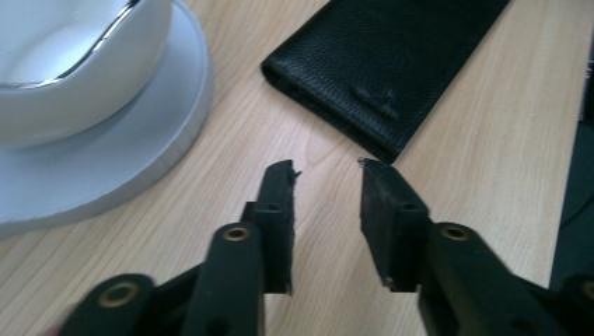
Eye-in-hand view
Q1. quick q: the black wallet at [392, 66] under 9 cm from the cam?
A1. no

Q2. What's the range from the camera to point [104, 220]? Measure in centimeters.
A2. Approximately 15.0 cm.

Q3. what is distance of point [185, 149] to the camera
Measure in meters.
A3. The depth is 0.164 m.

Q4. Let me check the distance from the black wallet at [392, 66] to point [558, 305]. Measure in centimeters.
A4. Straight line: 14.5 cm.

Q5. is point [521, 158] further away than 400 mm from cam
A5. no

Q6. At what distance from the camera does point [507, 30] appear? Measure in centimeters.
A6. It's roughly 21.2 cm from the lens.

